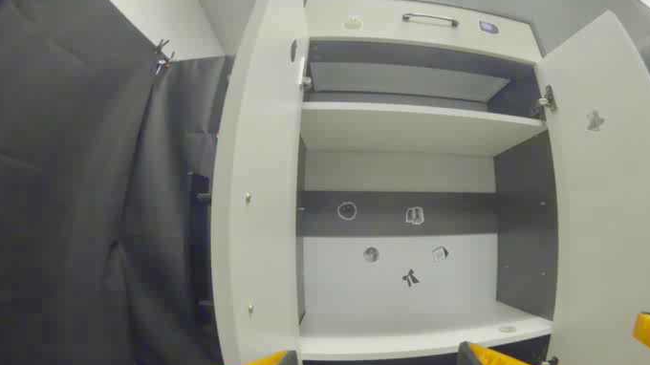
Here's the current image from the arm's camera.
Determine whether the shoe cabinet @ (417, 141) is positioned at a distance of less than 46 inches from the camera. Yes
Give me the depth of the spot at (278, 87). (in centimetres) 35.9 centimetres
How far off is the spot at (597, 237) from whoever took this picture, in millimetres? 347 millimetres
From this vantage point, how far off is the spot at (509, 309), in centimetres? 58.4 centimetres
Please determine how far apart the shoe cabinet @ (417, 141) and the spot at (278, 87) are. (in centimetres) 44.9 centimetres
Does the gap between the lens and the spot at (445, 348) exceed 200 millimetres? Yes
